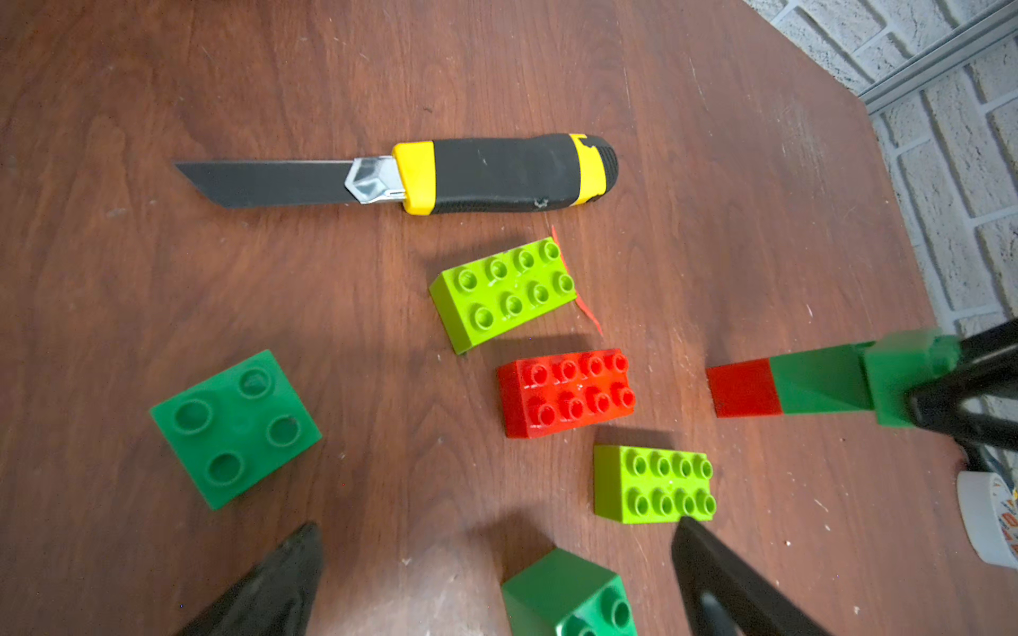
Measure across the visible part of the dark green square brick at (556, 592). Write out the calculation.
Physical size ~ 4.7 cm
Endpoints: (502, 592), (625, 592)
Size in the image = 625 - 502 = 123 px
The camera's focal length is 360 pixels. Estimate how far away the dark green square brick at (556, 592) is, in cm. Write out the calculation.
Depth = focal length * physical size / size in the image = 360 * 4.7 / 123 = 13.8 cm
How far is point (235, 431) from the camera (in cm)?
10.3
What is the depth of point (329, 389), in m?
0.13
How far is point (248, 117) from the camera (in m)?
0.14
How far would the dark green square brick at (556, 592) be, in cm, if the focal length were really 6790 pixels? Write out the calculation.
Depth = focal length * physical size / size in the image = 6790 * 4.7 / 123 = 259.5 cm
